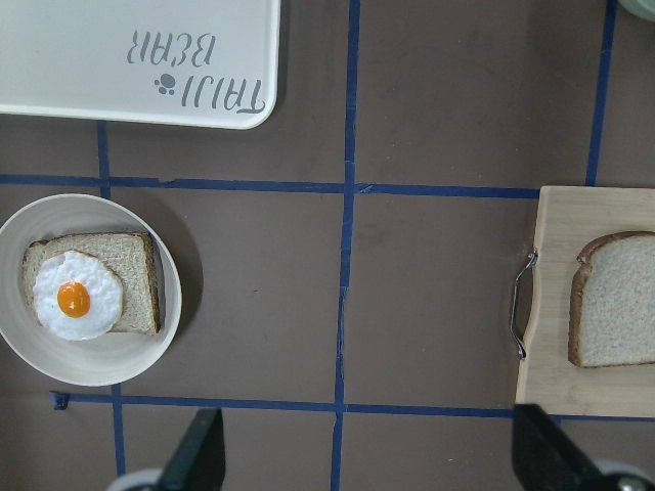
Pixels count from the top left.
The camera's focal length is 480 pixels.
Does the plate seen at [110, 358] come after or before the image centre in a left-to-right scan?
before
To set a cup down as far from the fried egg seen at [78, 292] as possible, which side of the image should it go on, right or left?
right
